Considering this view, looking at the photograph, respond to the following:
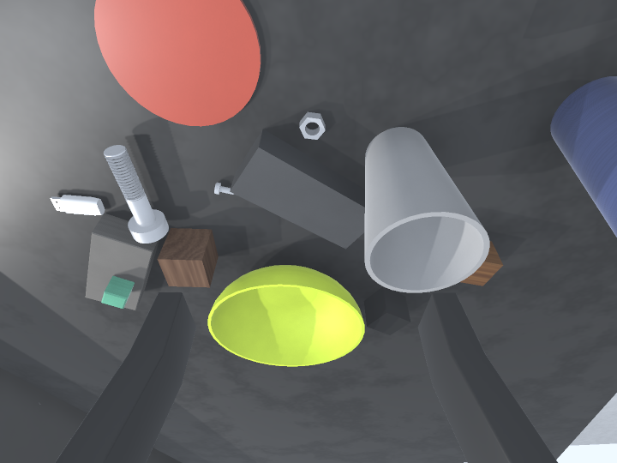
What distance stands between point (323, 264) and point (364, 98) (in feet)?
0.580

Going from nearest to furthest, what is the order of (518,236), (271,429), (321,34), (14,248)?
1. (321,34)
2. (518,236)
3. (14,248)
4. (271,429)

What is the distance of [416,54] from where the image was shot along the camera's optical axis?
22.0 cm

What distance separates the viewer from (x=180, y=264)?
12.13 inches

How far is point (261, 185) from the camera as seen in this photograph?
0.262 metres

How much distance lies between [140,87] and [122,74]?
1.2cm

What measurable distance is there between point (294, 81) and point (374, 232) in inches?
4.64

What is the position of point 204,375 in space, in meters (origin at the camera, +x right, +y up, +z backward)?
(-0.165, -0.227, -0.558)

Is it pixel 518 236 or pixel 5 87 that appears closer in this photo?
pixel 5 87

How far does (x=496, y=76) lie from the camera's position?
229mm

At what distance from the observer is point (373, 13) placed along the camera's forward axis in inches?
8.08

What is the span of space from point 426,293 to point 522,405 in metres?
0.409

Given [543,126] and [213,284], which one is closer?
[543,126]

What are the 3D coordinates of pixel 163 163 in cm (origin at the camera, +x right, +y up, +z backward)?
(-11.6, 5.4, -28.1)

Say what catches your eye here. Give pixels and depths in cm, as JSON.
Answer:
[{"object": "coaster", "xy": [182, 56], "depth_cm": 22.0}, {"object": "bolt", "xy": [221, 189], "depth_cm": 28.9}, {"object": "cup", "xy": [410, 195], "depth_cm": 18.8}, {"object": "bowl", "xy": [286, 317], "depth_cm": 42.1}, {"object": "block", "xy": [301, 190], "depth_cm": 26.5}, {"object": "nut", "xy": [312, 132], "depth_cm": 25.5}]

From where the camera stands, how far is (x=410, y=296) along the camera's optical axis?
39.9 cm

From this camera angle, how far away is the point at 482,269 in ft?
1.035

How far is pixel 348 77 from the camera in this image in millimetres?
231
